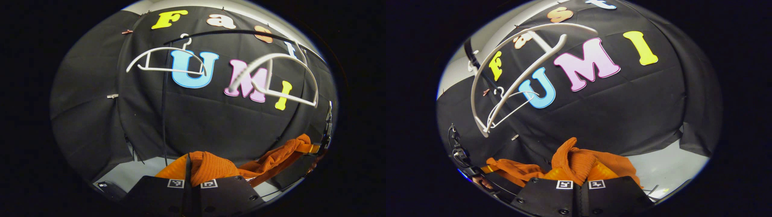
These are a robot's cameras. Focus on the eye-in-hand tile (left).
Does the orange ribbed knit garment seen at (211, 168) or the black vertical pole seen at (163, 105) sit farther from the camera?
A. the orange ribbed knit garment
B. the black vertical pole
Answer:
B
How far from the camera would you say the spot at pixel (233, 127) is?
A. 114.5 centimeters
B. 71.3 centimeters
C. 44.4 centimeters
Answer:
B
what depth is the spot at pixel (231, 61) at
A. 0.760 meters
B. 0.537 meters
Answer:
B
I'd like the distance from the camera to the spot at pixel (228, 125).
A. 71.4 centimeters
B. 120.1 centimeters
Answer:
A
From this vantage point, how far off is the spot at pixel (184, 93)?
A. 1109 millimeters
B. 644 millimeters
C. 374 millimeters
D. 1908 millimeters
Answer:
B
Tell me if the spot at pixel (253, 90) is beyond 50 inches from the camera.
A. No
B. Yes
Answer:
A
